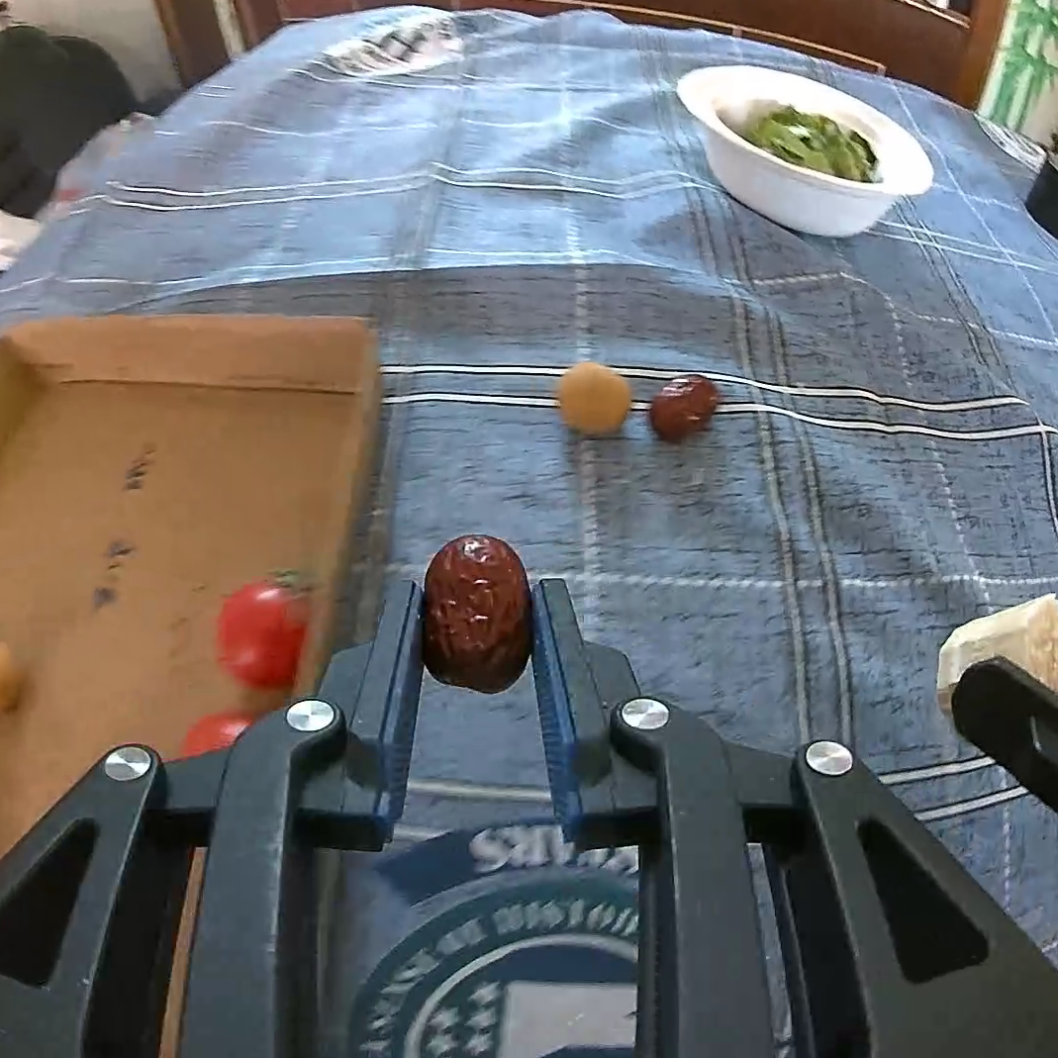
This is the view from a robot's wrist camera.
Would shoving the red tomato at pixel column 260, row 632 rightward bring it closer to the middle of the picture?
Yes
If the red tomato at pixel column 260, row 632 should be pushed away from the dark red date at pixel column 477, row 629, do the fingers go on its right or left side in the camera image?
Right
